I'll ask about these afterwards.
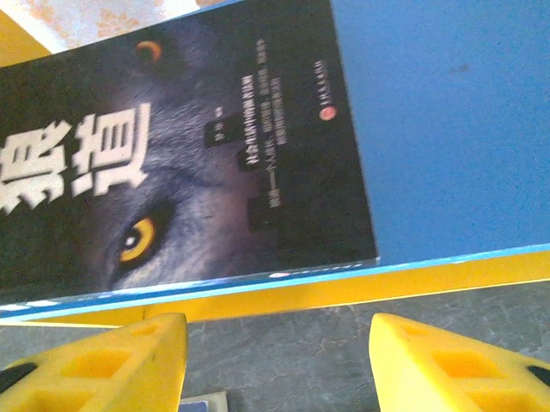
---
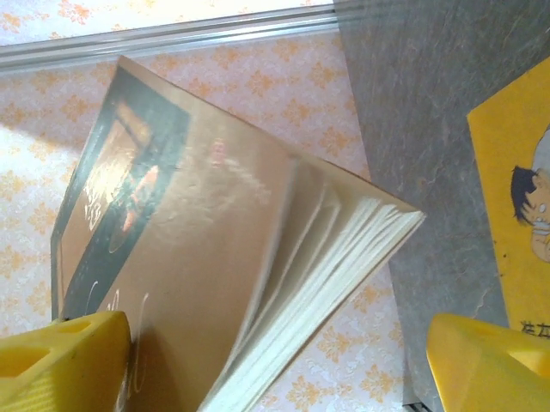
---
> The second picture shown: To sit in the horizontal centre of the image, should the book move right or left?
left
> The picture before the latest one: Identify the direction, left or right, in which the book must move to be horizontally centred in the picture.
right
